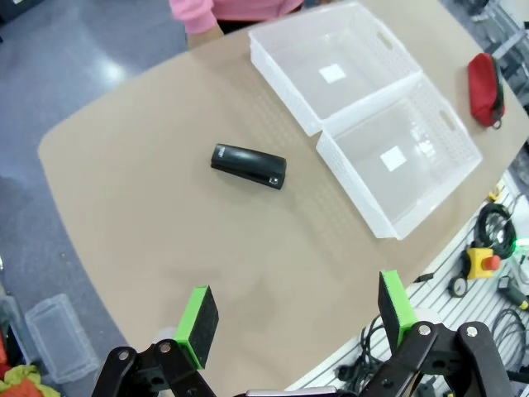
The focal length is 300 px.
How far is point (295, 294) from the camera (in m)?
0.45
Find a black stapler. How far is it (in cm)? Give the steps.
Position in the image: (248, 166)
Edges: (213, 151), (285, 175)
Span in the image = √((285 - 213)² + (175 - 151)²) = 76 px
Real span ≈ 11.5 cm
Depth = focal length × real span / span in the image = 300 × 11.5 / 76 = 45.4 cm
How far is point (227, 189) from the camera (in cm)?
47.6
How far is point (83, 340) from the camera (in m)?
1.14
